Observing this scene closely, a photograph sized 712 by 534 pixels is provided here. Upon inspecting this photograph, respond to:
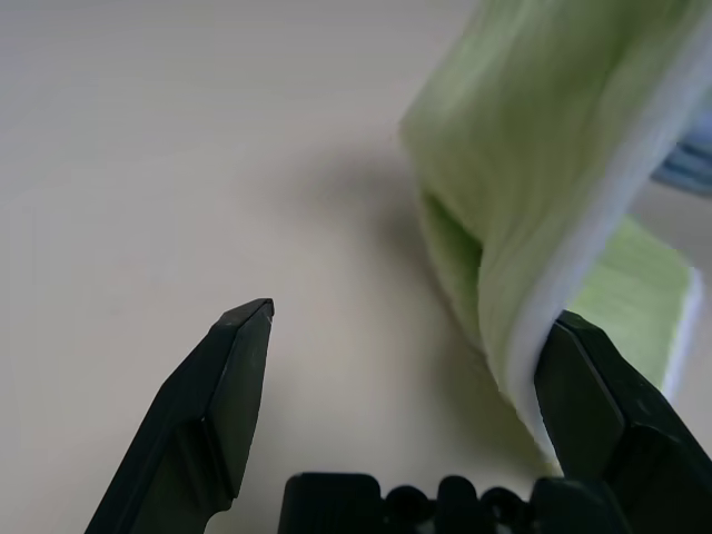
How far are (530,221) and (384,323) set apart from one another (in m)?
0.117

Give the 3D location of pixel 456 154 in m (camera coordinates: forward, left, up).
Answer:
(0.151, -0.035, 0.041)

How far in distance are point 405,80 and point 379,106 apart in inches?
2.77

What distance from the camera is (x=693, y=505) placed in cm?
6.4

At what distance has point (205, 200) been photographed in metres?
0.291

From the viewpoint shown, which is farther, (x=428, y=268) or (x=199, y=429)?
(x=428, y=268)

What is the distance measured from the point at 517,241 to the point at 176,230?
0.214 metres

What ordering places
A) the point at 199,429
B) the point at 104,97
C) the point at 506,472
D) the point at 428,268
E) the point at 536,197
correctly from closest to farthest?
the point at 199,429 → the point at 536,197 → the point at 506,472 → the point at 428,268 → the point at 104,97

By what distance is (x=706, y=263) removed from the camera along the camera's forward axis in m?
0.272

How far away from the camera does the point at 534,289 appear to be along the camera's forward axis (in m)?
0.104

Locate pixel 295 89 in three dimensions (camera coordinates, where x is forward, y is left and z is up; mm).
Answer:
(427, 59, 179)

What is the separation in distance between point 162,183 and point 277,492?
8.96 inches

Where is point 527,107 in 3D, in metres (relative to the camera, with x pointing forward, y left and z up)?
(0.121, -0.048, 0.046)

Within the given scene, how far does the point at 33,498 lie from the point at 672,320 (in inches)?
11.38

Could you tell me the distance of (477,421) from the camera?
0.183 meters

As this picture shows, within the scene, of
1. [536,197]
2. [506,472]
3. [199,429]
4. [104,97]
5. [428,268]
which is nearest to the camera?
[199,429]

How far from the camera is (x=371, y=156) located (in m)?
0.343

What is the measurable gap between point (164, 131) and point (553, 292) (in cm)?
34.7

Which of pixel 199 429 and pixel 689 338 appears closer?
pixel 199 429

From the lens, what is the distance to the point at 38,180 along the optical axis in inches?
11.77

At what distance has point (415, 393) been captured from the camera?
0.193m

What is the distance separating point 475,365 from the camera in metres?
0.204

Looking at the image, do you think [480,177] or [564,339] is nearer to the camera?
[564,339]
